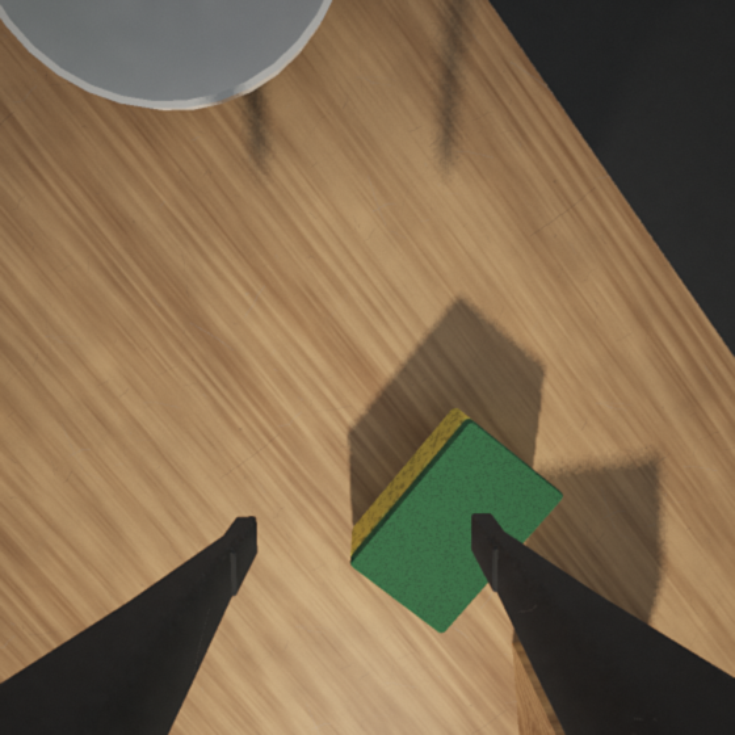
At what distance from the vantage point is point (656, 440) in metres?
0.207

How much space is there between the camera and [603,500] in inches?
8.28

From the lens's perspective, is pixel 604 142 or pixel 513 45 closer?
pixel 513 45

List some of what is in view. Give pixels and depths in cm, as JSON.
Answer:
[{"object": "sponge", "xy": [436, 519], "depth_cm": 17.6}]

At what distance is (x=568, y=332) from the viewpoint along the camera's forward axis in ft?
0.662

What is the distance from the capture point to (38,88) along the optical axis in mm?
189

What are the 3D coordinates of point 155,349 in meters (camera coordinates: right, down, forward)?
(-0.117, -0.010, 0.201)

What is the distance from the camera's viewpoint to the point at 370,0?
18.6cm

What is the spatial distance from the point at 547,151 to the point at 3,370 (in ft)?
1.045

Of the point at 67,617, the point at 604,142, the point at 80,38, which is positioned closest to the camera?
the point at 80,38

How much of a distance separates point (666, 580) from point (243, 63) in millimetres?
367

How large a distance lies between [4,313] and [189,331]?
10.1cm

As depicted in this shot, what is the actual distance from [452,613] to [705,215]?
1382mm

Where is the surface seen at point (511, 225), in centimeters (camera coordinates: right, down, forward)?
(7.7, -7.7, 19.6)

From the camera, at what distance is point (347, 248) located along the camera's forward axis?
0.197m

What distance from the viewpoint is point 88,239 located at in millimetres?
196

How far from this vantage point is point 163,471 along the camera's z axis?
0.207 meters
